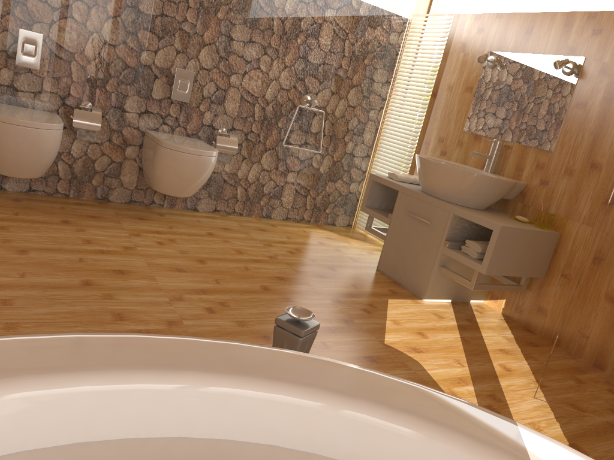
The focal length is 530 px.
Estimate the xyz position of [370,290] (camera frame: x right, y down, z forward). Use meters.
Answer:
(0.36, 0.34, 3.01)

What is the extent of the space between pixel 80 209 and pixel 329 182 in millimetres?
1879

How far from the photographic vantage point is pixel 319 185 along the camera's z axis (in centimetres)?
419

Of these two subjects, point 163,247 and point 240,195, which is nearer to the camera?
point 163,247

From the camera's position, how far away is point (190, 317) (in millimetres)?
2124

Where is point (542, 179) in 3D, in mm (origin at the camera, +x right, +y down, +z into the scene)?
(1344, -289, 3037)

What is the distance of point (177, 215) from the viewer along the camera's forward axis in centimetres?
356

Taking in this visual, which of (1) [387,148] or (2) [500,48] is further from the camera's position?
(1) [387,148]

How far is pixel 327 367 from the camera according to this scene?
20.2 inches

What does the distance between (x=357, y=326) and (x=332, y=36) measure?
2.30 m

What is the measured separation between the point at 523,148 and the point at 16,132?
277 centimetres

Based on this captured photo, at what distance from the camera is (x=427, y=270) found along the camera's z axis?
10.0 ft

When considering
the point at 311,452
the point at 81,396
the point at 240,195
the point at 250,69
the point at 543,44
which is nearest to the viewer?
the point at 81,396

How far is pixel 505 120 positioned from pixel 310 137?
4.60 feet

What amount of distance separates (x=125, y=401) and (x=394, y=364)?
6.09 ft

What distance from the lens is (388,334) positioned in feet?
8.04

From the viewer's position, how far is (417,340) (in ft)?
8.09

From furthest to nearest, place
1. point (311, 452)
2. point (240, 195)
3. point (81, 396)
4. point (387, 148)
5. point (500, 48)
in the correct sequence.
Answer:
point (387, 148), point (240, 195), point (500, 48), point (311, 452), point (81, 396)

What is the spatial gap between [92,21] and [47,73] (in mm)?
394

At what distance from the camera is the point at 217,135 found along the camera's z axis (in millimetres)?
3651

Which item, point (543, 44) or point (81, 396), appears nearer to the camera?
point (81, 396)

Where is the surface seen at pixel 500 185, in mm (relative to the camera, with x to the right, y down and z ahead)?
(1074, -247, 2944)

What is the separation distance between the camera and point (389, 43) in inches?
161
